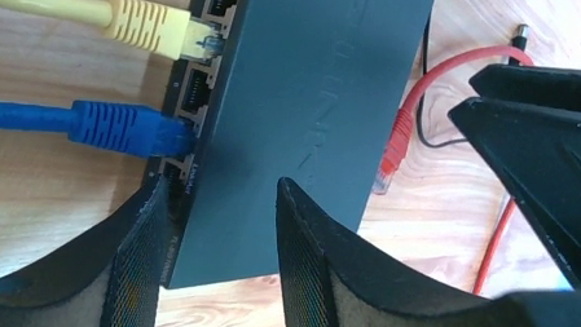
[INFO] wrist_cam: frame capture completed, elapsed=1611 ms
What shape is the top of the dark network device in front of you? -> The top of the device is a flat rectangle.
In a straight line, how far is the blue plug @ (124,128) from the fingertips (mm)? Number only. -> 36
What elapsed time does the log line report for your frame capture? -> 1611 ms
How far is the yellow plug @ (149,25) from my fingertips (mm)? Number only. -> 54
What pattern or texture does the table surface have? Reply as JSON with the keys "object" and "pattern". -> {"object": "table surface", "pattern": "wood grain"}
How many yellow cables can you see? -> One yellow cable
